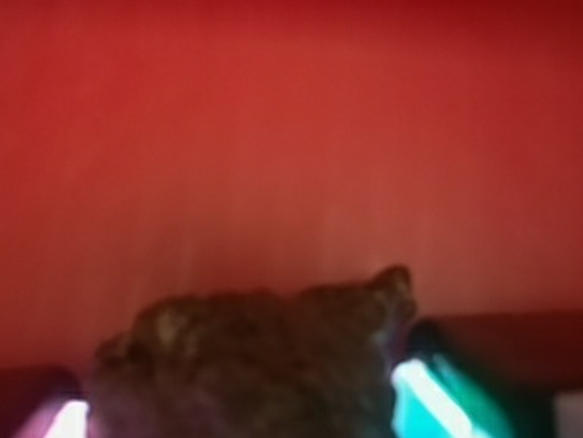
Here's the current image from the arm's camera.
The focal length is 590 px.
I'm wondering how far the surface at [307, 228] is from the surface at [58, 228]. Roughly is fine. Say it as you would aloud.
Four centimetres
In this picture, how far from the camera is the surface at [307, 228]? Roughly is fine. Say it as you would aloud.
Nine centimetres
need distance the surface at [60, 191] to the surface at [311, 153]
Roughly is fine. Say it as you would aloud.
Four centimetres
